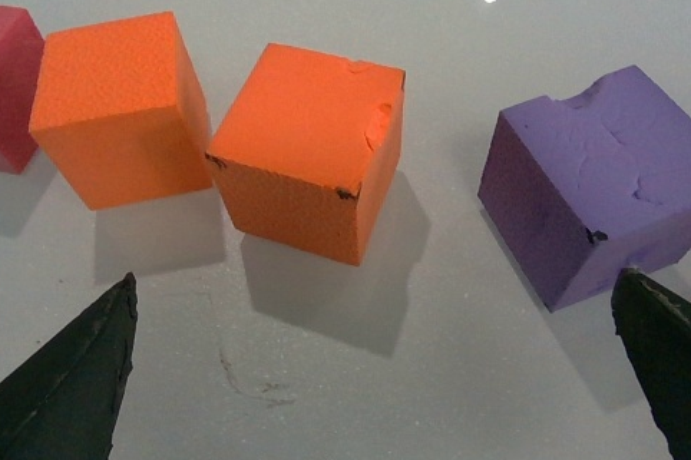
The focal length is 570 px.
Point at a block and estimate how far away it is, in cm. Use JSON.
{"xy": [604, 181], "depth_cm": 19.0}
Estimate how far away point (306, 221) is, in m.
0.229
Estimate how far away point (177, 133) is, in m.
0.244
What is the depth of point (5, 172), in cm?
30.4
